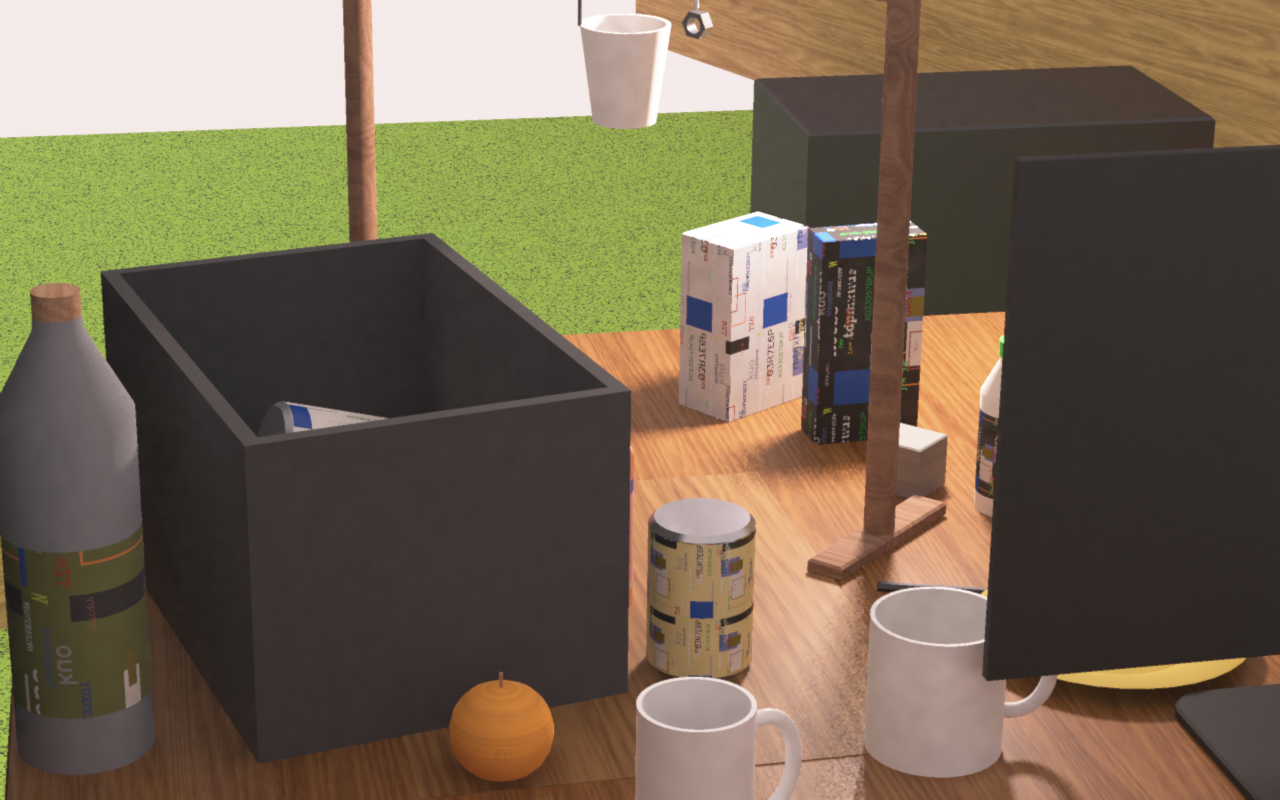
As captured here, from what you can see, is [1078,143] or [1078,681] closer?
[1078,681]

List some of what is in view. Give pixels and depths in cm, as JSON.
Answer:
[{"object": "can", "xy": [700, 588], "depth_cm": 178.4}, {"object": "box", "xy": [850, 331], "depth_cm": 220.7}]

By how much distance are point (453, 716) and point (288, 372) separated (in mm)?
443

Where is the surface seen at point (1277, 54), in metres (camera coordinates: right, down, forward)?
(1.294, -0.701, 5.350)

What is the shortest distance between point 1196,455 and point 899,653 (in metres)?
0.224

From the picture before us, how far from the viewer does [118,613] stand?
1.659 meters

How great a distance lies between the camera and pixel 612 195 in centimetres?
587.1

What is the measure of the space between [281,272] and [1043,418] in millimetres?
660

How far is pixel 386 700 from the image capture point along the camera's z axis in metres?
1.721

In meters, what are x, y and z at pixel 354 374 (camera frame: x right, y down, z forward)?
(-0.221, -0.020, 2.044)

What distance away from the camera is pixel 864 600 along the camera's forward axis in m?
1.944

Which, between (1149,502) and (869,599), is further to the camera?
(869,599)

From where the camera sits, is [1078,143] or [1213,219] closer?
[1213,219]

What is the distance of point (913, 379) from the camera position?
223.9 centimetres

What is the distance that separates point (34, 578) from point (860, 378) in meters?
0.823

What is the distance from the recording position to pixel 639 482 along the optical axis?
2.151m

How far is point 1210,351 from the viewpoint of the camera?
1602mm

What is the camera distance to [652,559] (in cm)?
180.0
